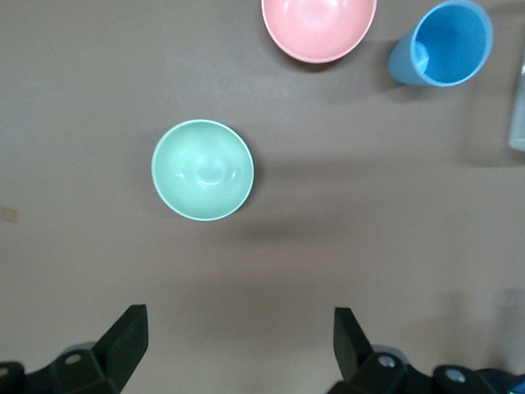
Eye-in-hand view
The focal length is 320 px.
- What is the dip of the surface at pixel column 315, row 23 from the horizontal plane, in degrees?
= 4
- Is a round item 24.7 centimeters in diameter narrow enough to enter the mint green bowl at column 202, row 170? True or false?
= False.
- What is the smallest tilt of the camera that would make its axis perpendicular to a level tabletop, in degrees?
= 13
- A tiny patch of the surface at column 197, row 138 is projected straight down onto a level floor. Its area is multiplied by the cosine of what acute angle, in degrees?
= 41
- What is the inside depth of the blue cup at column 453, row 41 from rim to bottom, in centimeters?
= 9.9
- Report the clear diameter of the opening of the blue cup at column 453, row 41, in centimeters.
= 7.4
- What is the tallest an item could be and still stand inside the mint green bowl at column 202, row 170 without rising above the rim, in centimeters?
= 4.3
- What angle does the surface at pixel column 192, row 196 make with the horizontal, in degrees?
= 47
